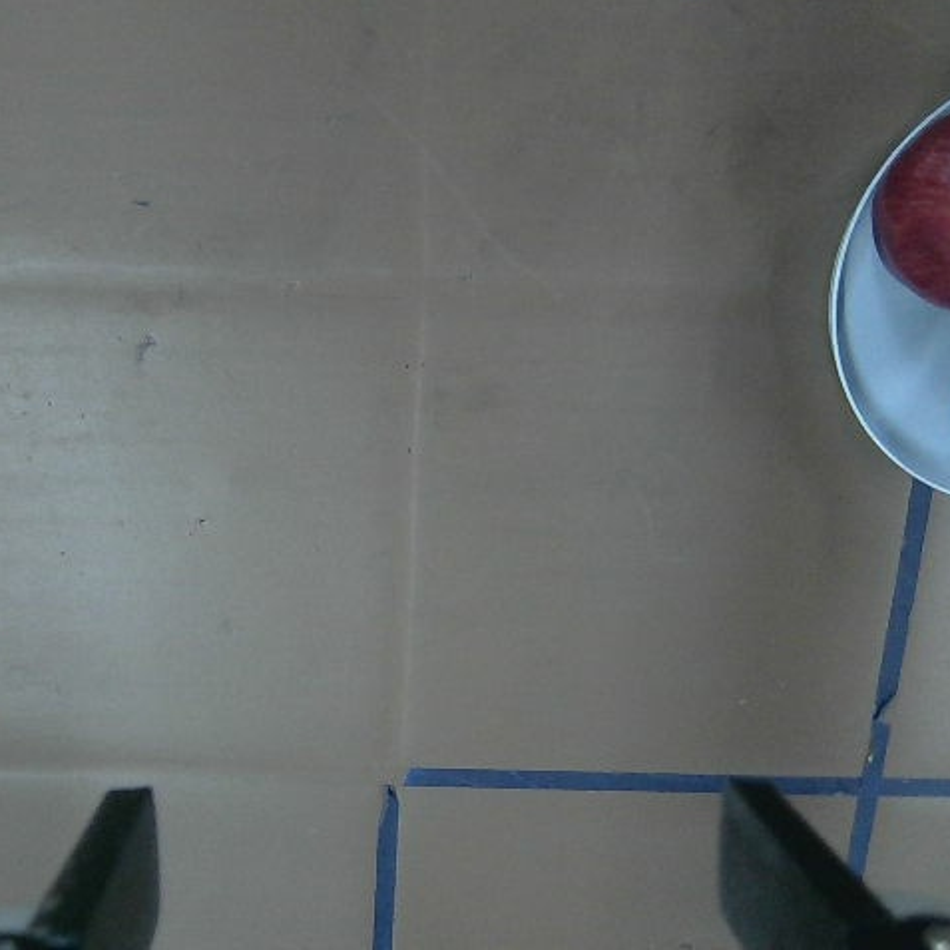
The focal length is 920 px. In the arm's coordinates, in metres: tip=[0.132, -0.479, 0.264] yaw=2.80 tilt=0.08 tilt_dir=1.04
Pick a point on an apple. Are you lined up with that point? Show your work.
Apple: at (939, 194)
Going straight down, the gripper lands at: (401, 499)
Gap right in the picture: about 0.194 m
Gap up in the picture: about 0.125 m
Picture right, in the arm's axes = (cos(yaw), sin(yaw)) = (cos(2.80), sin(2.80)) = (-0.942, 0.335)
Picture up, in the arm's axes = (-sin(yaw), cos(yaw)) = (-0.335, -0.942)
Move = gap right * picture right + gap up * picture up = 0.194 * (-0.942, 0.335) + 0.125 * (-0.335, -0.942) = (-0.225, -0.053) m
Goal = tip + move = (0.132, -0.479) + (-0.225, -0.053) = (-0.093, -0.532) m
Distance to move = sqrt((-0.225)^2 + (-0.053)^2) = 0.231 m
Lined up (within 0.02 m)? 0.231 >= 0.02, so no
